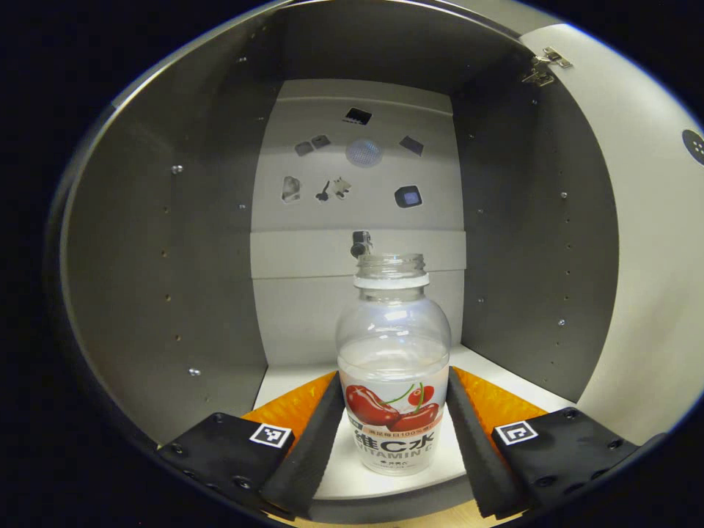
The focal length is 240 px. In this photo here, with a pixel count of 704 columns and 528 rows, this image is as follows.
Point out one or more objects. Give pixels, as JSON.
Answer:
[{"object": "clear uncapped plastic bottle", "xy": [394, 367]}]

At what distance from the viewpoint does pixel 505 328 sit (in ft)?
0.897

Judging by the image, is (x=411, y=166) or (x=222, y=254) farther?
(x=411, y=166)

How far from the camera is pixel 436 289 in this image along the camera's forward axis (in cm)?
36.9

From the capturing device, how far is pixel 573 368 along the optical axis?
0.142 m

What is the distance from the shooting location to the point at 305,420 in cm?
8.6

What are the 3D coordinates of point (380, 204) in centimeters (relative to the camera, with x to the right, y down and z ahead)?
(4.5, -10.9, 36.7)

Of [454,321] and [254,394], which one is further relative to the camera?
[454,321]

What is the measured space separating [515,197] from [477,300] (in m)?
0.199

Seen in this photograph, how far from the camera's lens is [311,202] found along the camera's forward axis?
0.353 metres

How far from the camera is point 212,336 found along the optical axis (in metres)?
0.183

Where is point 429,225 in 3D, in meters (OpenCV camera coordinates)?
(0.130, -0.075, 0.377)

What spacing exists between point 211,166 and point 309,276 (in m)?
0.219

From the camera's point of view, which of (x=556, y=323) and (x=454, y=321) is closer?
(x=556, y=323)

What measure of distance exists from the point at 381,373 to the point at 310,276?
0.257 meters

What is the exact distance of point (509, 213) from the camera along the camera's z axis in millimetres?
266

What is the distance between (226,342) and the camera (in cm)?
21.2

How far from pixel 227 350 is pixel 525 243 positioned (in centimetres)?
38.2
